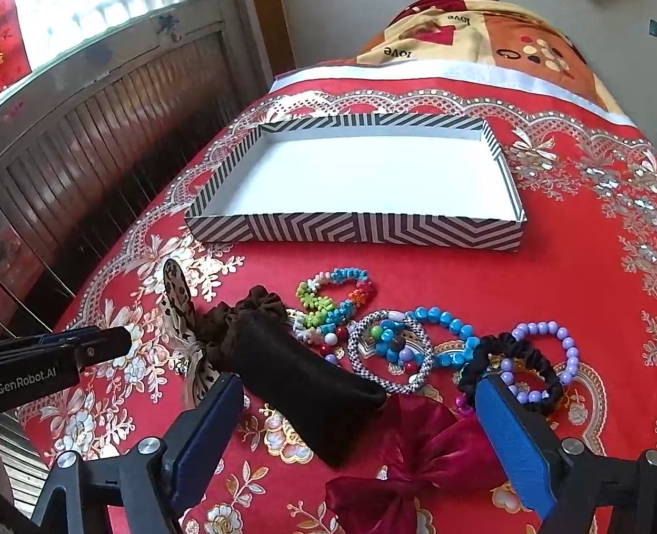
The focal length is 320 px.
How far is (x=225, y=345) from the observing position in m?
0.228

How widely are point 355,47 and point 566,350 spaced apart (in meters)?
0.901

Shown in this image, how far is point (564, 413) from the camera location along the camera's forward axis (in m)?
0.159

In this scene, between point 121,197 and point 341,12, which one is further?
point 341,12

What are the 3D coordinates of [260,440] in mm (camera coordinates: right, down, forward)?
(-48, 114, 192)

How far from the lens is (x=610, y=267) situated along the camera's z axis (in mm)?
225

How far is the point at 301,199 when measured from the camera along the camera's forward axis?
1.174 ft

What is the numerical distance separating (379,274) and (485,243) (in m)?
0.097

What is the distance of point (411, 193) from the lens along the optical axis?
33.2cm

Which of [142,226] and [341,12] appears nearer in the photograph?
[142,226]

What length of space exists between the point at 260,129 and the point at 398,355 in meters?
0.400

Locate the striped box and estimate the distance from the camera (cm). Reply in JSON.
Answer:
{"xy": [350, 227], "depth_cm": 27.9}

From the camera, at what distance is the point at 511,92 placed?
0.418 m

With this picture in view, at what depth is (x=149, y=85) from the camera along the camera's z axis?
495 millimetres

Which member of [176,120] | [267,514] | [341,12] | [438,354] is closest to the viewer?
[267,514]

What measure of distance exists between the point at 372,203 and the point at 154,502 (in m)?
0.315

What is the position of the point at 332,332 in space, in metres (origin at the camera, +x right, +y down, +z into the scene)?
(0.003, 0.047, 0.231)

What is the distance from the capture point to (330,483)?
141 mm
